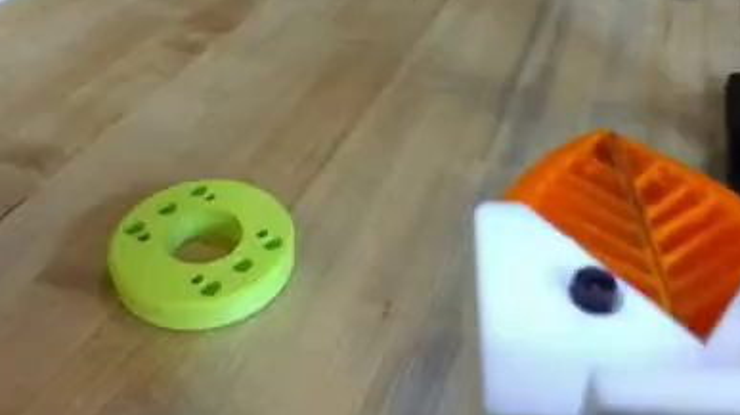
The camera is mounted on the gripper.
<question>What's the lime-green disc seen at [190, 295]'s width? Measure in mm.</question>
<answer>87 millimetres</answer>
<question>Find the depth of the lime-green disc seen at [190, 295]. Measure in mm.</question>
<answer>318 millimetres</answer>
